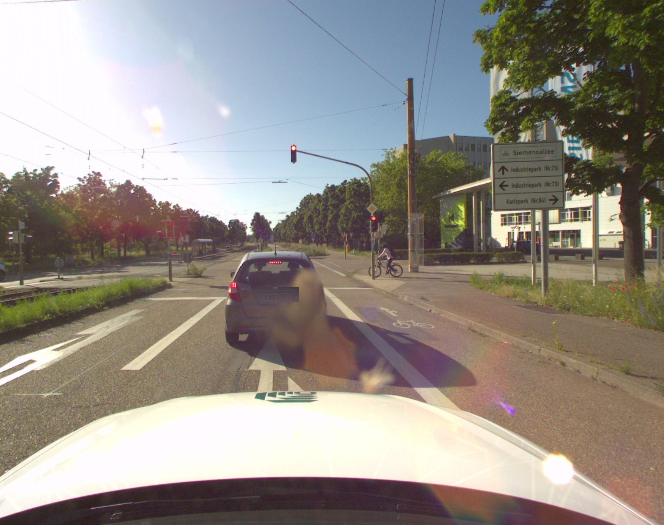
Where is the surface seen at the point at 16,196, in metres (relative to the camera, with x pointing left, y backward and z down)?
(36.76, -39.03, -7.48)

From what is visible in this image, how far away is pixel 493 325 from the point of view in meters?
7.46

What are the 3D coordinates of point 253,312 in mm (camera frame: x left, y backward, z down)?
(1253, -5760, 763)

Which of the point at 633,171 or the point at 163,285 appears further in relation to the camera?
the point at 163,285

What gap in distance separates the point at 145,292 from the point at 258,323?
8870mm

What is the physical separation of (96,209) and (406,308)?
5389cm

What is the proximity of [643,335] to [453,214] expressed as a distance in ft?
156

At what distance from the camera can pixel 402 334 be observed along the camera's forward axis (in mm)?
7076

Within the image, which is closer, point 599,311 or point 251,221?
point 599,311

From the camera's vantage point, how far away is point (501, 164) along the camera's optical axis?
10.7 m

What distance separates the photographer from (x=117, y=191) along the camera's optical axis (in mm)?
63019

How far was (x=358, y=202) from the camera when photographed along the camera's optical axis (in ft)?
182

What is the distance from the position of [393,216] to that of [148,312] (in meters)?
50.6

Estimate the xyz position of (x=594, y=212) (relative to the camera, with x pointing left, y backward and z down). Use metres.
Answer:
(-10.29, -16.61, -2.02)

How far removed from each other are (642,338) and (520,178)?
5.39 m

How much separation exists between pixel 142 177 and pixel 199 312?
1465cm

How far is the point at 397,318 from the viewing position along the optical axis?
28.4ft

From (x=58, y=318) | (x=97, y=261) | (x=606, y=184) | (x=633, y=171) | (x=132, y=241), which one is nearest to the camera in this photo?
(x=58, y=318)

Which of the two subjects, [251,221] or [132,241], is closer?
[251,221]

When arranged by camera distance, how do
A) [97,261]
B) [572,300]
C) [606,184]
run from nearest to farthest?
1. [572,300]
2. [606,184]
3. [97,261]

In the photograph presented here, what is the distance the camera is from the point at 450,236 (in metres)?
53.3

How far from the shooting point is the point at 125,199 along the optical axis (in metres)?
64.5

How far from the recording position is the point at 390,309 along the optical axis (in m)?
10.0
